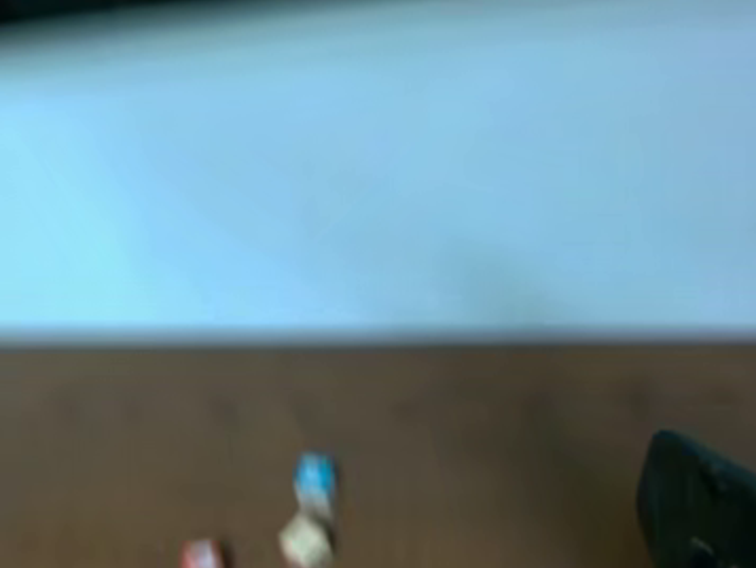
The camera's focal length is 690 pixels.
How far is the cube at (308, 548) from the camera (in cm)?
57.3
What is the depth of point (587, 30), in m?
0.537
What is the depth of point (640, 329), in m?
0.718
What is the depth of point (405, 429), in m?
0.698
